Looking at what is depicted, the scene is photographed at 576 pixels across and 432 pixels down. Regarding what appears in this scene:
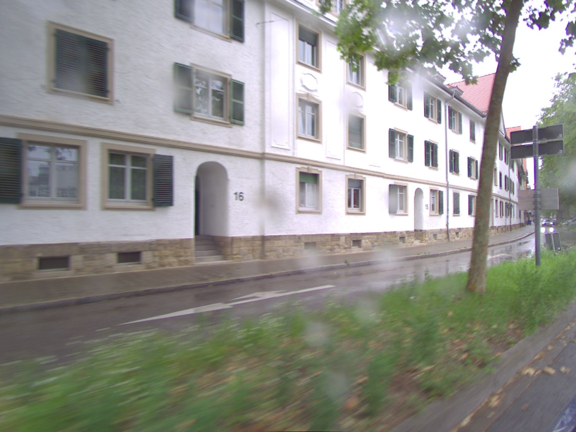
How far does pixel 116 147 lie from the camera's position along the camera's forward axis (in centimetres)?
1046

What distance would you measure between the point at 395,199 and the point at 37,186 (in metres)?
15.6

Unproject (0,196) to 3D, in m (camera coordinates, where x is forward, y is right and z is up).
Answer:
(8.88, -6.83, 0.46)

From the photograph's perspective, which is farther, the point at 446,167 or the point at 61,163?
the point at 446,167

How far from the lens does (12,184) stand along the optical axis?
900cm

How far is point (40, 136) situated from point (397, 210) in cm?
1585

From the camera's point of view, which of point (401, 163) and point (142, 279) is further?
point (401, 163)

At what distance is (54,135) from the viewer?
957 centimetres

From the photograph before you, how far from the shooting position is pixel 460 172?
25812 mm

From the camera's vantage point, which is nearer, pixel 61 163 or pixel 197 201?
pixel 61 163

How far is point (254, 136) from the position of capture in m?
13.3

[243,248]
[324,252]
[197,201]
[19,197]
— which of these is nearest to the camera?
[19,197]

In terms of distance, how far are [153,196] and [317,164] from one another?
695cm

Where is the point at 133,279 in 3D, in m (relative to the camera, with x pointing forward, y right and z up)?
(9.24, -3.89, -1.54)

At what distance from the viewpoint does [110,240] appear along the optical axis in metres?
10.4

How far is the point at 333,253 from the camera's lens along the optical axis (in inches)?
604

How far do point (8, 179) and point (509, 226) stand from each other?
1723 inches

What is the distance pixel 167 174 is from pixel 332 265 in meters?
6.03

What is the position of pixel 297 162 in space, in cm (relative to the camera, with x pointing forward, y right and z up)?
(1443, 42, 210)

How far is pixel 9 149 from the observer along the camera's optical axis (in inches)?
354

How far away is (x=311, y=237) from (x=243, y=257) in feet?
10.7

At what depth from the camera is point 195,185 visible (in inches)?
568

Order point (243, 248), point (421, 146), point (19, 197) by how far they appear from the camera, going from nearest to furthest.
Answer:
1. point (19, 197)
2. point (243, 248)
3. point (421, 146)
